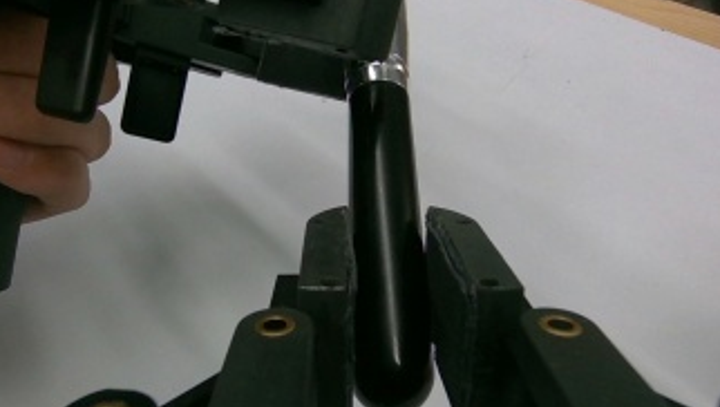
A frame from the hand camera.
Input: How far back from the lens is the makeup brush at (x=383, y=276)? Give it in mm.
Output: 87 mm
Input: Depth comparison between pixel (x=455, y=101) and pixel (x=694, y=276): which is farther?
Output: Pixel (x=455, y=101)
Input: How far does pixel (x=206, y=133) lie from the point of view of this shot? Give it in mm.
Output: 286 mm
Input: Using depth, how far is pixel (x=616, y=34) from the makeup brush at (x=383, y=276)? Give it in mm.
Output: 343 mm
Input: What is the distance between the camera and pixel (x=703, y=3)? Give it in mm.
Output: 1564 mm
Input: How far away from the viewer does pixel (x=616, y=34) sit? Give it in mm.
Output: 350 mm
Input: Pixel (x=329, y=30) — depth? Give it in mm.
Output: 105 mm
